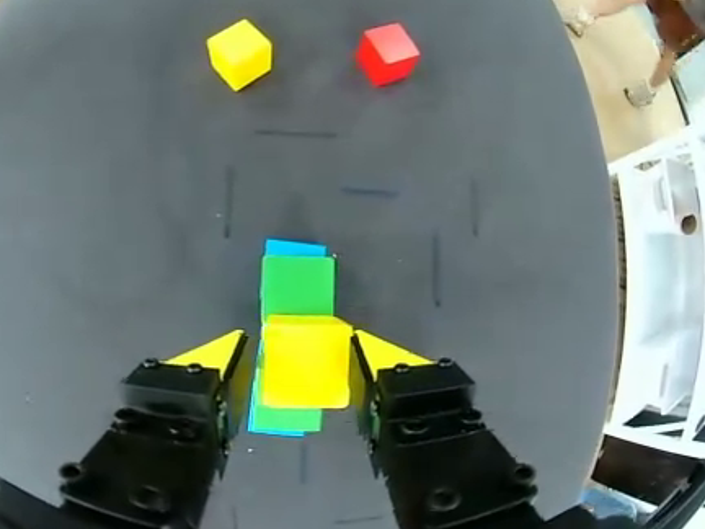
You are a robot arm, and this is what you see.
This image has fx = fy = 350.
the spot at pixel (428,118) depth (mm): 224
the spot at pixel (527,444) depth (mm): 231
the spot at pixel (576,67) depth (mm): 272
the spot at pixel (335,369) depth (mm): 112
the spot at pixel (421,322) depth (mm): 214
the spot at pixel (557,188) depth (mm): 248
